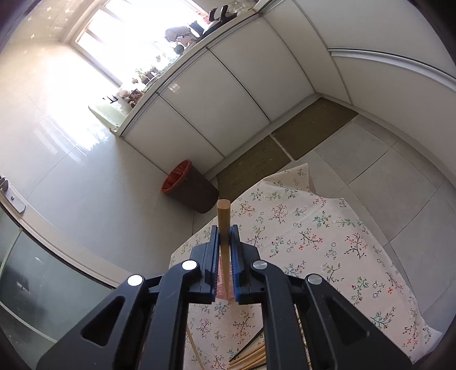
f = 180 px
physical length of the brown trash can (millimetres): 371
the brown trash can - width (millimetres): 217
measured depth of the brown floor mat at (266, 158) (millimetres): 1054
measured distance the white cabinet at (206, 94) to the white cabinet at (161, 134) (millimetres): 391
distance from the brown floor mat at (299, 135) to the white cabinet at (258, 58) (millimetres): 536
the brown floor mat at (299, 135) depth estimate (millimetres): 953
